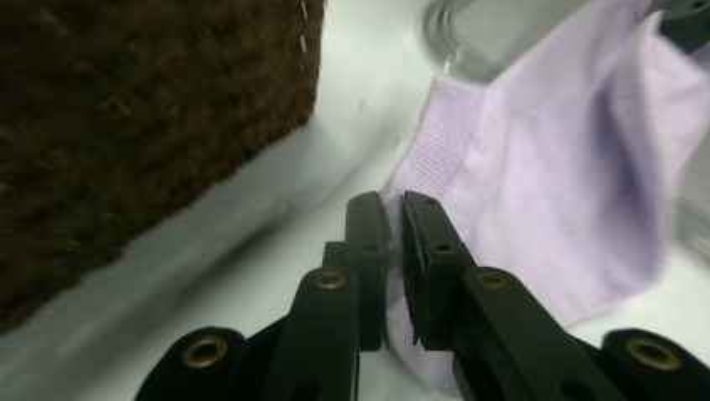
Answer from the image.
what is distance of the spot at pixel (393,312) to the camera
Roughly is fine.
4 inches

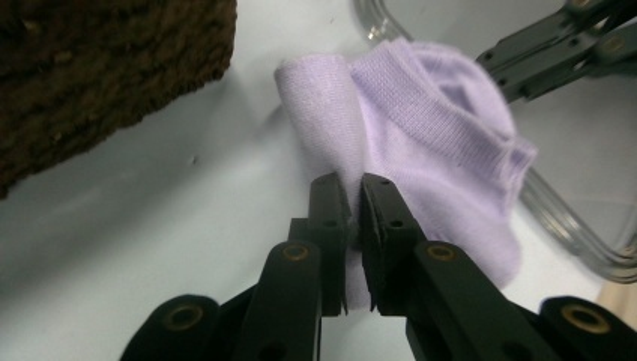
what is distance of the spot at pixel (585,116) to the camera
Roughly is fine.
7 inches

